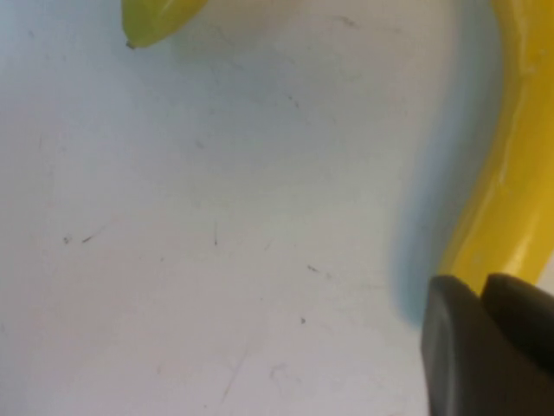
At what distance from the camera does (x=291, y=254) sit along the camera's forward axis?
0.823 feet

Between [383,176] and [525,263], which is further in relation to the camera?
[383,176]

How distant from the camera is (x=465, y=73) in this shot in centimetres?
23.1

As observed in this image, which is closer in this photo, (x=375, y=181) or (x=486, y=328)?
(x=486, y=328)

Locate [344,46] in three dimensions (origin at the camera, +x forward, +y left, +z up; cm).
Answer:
(24.3, -3.2, 8.0)

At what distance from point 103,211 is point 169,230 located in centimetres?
3.8

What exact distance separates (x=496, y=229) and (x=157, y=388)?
18.0 cm

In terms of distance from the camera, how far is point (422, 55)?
235 mm

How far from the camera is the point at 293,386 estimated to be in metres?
0.25

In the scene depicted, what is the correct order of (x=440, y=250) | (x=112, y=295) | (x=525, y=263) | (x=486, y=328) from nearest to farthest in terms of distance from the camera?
1. (x=486, y=328)
2. (x=525, y=263)
3. (x=440, y=250)
4. (x=112, y=295)

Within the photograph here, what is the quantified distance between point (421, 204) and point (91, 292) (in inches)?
6.82

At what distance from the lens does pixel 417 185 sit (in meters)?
0.24

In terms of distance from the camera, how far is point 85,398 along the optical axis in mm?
281

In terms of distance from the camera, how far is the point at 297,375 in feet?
0.83

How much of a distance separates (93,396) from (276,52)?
0.655ft

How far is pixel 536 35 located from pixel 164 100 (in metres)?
0.17

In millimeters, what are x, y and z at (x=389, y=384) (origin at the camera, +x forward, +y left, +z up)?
(242, -52, -76)

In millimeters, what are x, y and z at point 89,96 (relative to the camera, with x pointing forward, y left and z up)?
(274, 96, 64)

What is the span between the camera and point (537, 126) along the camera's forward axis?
0.640 ft

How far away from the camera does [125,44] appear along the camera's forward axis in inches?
10.44

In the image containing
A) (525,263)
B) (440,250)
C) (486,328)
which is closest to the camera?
(486,328)

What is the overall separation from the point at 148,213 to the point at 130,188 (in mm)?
16

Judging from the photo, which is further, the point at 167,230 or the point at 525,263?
the point at 167,230
